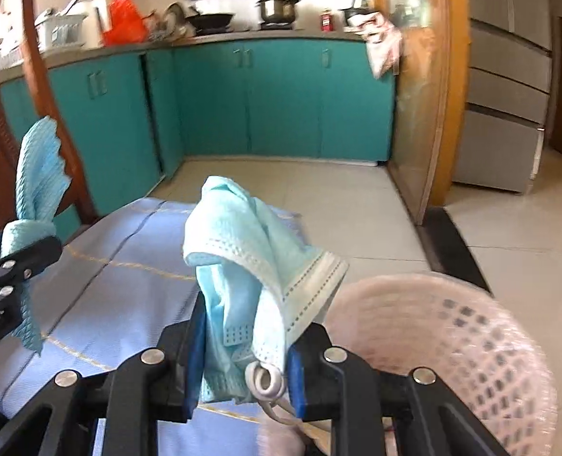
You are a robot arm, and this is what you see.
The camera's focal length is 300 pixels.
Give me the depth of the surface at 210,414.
8.5in
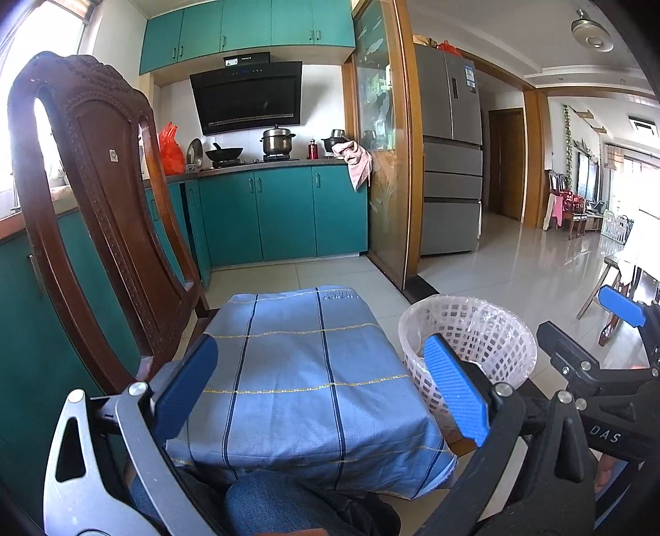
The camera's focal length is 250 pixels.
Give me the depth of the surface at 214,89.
60.1in
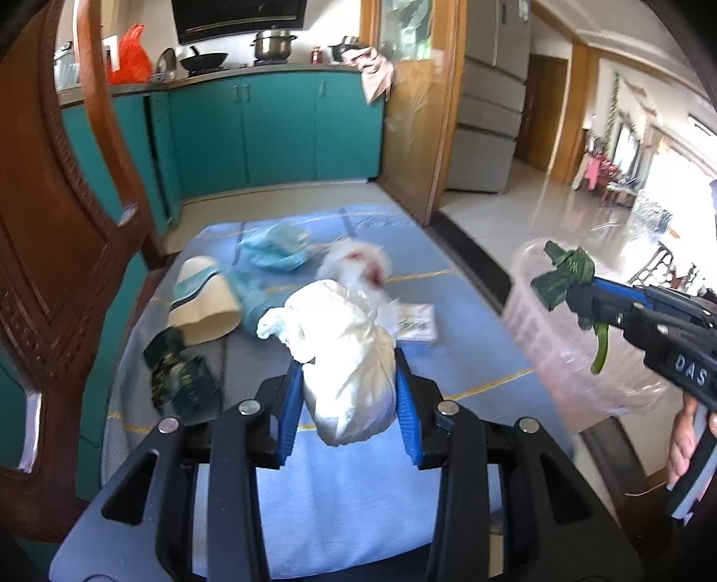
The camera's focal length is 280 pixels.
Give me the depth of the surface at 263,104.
48.1in
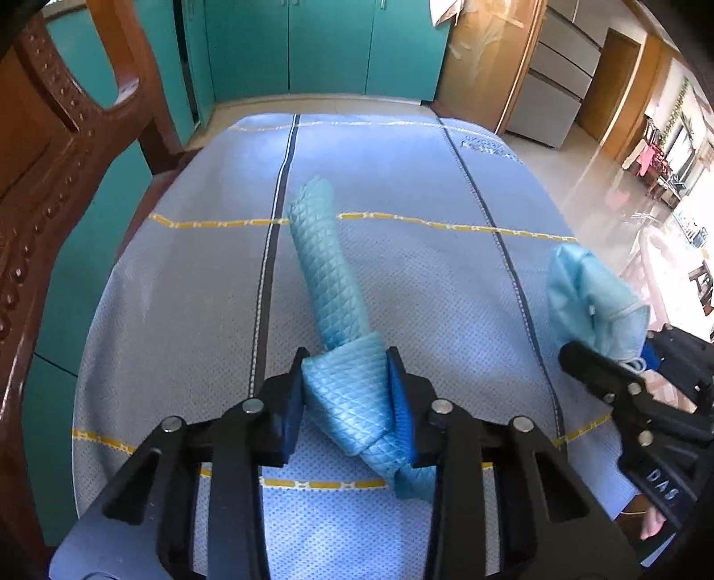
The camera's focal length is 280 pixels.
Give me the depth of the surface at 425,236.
6.8in
